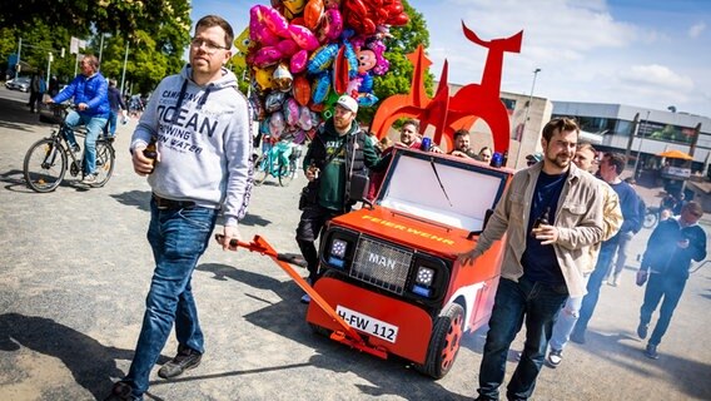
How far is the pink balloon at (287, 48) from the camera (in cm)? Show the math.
Edges: (282, 56), (297, 44)
Actual span ≈ 26.4 cm
Span in pixels = sqrt((297 - 282)^2 + (56 - 44)^2) = 19 px
Focal length ≈ 490 px
Depth = focal length * actual span / span in pixels = 490 * 26.4 / 19 = 680.8 cm
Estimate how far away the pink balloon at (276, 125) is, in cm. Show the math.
Edges: (277, 111), (277, 138)
Actual span ≈ 40.4 cm
Span in pixels = 138 - 111 = 27 px
Depth = focal length * actual span / span in pixels = 490 * 40.4 / 27 = 733.2 cm
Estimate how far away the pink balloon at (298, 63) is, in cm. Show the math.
Edges: (299, 50), (299, 73)
Actual span ≈ 31.2 cm
Span in pixels = 73 - 50 = 23 px
Depth = focal length * actual span / span in pixels = 490 * 31.2 / 23 = 664.7 cm
